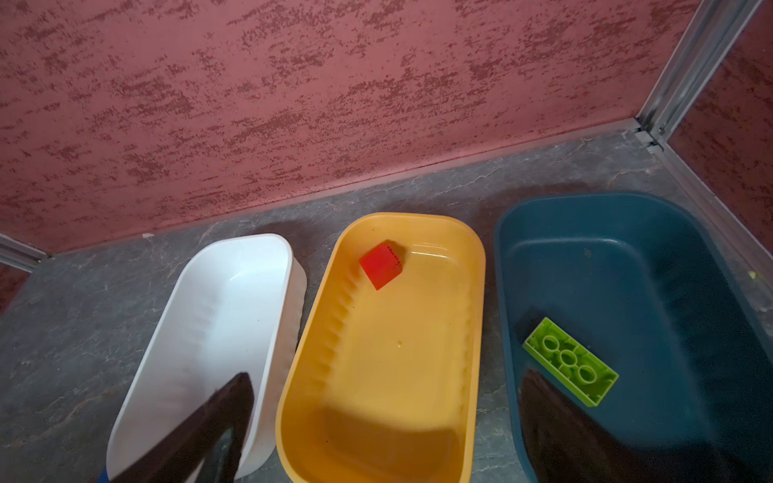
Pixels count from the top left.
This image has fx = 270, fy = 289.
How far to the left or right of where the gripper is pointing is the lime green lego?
right 17.5 cm
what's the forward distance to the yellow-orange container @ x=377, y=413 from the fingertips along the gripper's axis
10.6 cm
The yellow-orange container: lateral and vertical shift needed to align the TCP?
left 0.3 cm; down 18.4 cm
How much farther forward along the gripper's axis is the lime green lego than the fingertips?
9.7 cm
